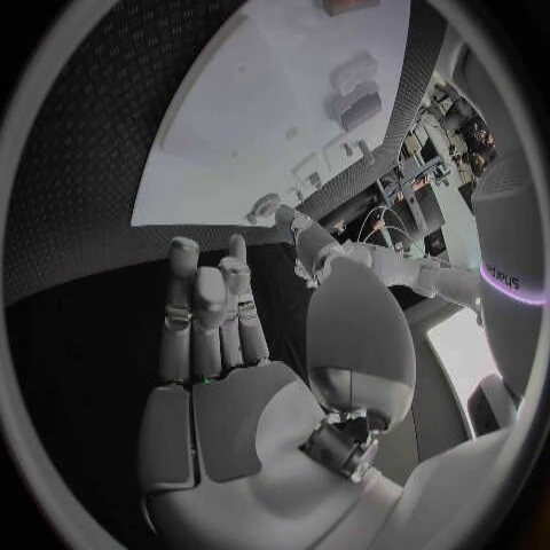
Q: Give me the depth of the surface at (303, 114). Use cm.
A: About 14.9 centimetres.
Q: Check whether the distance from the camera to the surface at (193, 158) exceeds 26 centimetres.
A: No.
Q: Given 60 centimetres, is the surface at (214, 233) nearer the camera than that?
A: Yes.
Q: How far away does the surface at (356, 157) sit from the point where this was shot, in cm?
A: About 30.0 centimetres.
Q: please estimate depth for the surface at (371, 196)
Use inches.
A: About 46.2 inches.
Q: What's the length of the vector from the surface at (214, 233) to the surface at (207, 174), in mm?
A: About 159 millimetres.
